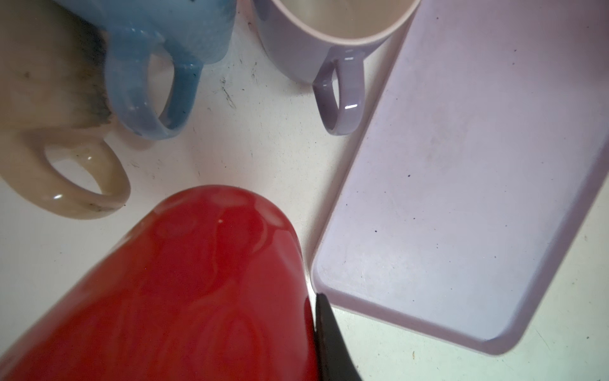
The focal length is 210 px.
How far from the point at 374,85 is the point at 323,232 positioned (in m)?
0.127

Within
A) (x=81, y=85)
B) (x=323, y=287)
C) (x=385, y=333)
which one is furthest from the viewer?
(x=385, y=333)

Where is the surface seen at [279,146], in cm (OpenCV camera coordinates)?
(-2.2, -3.2, 17.9)

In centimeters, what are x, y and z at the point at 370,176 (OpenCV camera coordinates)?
(5.8, -0.9, 19.3)

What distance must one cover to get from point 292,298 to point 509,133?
0.262 metres

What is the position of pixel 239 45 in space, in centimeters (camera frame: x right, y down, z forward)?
(-5.1, -10.1, 16.3)

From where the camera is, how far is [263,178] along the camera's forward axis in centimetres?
18.1

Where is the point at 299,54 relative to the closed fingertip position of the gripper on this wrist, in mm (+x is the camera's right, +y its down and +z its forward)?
(-3, -117, 19)

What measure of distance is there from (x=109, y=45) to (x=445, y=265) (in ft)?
0.954

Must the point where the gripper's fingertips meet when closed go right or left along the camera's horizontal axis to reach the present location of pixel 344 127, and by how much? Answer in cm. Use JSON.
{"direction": "right", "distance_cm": 2.3}

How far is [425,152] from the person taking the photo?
199mm

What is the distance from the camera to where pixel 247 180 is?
0.587ft

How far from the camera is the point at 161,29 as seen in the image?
0.085 m

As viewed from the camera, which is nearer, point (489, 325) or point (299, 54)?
point (299, 54)

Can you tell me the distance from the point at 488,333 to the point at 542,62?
0.275 m

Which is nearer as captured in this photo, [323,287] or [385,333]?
[323,287]

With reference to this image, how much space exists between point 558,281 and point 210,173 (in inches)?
16.09

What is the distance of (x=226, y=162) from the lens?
0.174m

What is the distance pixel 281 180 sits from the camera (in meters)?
0.183

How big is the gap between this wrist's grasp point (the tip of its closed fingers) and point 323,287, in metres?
0.115

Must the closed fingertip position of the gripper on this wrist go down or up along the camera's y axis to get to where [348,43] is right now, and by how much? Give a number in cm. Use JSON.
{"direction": "up", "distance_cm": 11.1}

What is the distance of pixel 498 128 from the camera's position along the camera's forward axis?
0.681 feet

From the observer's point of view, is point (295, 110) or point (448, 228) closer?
point (295, 110)

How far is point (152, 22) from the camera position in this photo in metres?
0.081

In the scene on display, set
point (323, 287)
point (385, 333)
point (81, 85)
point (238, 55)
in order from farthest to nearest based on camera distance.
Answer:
point (385, 333), point (323, 287), point (238, 55), point (81, 85)

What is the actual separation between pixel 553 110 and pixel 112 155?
0.384 m

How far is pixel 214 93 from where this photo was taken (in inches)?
6.49
